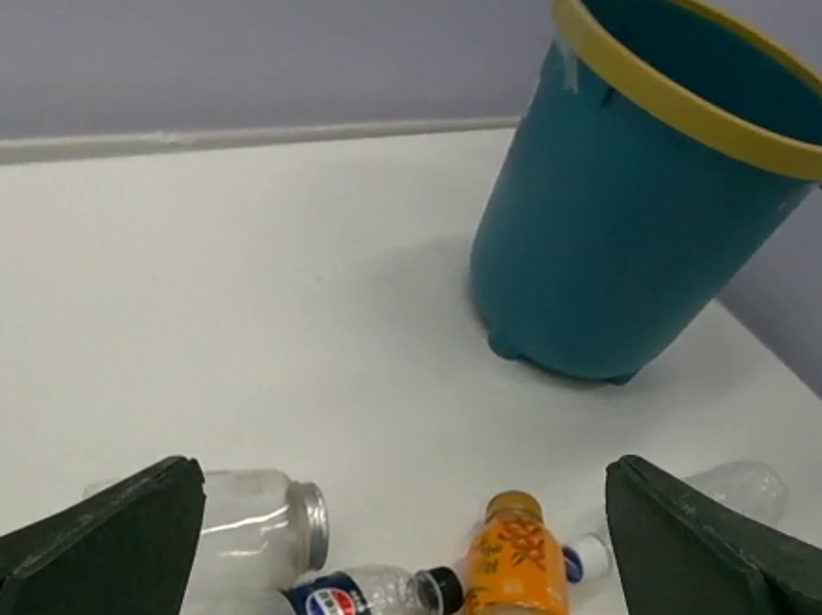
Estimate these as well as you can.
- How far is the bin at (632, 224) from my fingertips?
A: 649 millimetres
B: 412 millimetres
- B
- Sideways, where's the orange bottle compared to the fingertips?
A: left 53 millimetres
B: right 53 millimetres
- B
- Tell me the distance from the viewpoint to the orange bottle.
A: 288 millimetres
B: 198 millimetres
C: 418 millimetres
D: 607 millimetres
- C
